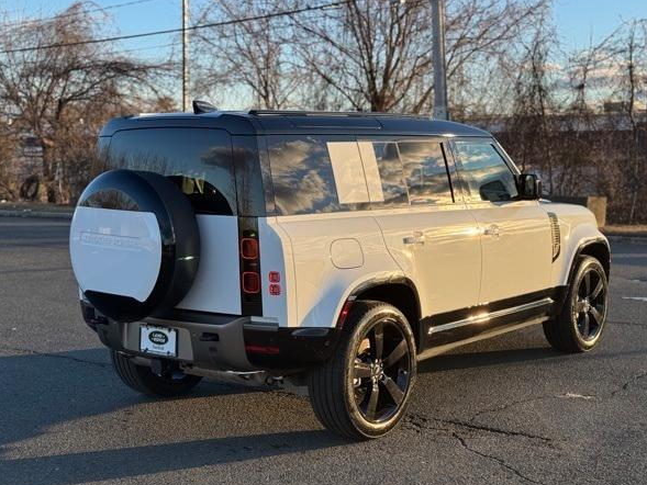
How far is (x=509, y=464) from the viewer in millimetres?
4273

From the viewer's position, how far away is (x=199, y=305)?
14.7ft

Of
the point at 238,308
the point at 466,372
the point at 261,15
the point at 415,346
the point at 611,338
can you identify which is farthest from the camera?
the point at 261,15

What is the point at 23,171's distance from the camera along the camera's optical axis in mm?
34058

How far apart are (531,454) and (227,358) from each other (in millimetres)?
1837

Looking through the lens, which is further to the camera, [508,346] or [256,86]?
[256,86]

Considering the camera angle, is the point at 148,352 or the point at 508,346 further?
the point at 508,346

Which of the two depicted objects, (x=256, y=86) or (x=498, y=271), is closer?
(x=498, y=271)

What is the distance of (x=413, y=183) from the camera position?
17.1ft

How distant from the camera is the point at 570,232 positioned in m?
6.59

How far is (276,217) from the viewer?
433 cm

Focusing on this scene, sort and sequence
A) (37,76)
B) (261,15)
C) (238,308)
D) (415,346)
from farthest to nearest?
(37,76)
(261,15)
(415,346)
(238,308)

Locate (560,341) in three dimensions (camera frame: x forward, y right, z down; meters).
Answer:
(6.64, 2.07, 0.87)

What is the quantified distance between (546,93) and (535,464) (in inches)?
695

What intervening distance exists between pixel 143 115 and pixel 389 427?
8.39 ft

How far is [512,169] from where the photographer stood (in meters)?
6.18

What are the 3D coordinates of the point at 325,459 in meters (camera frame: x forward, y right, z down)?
(4.41, 0.01, 1.25)

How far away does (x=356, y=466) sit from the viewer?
14.1 ft

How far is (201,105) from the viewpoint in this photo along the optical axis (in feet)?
16.6

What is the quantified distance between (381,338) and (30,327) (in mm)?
4752

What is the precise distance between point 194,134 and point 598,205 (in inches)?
619

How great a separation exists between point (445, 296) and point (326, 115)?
150 cm

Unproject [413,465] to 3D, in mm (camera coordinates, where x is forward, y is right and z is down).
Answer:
(4287, 505, 1253)
